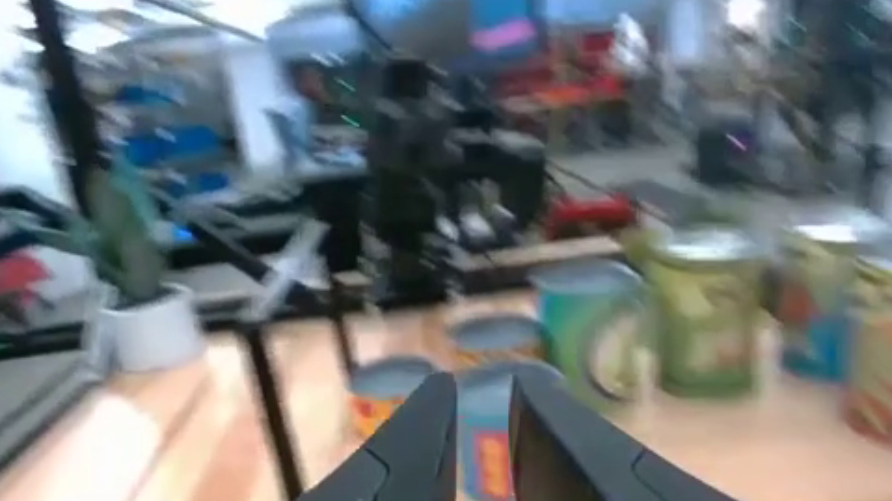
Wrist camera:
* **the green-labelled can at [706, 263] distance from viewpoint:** 36.6 cm
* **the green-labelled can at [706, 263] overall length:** 11.0 cm
